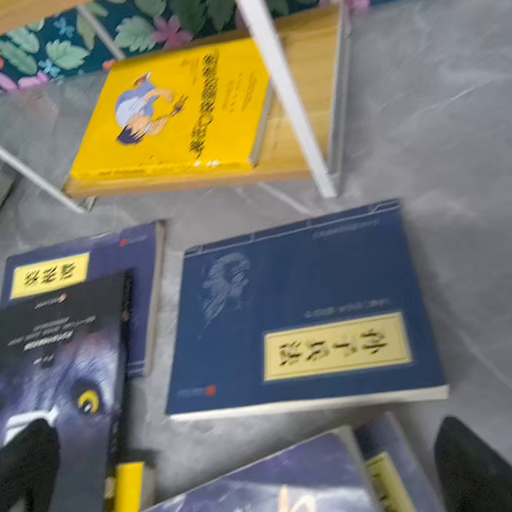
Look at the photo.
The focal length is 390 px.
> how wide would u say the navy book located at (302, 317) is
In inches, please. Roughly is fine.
7 inches
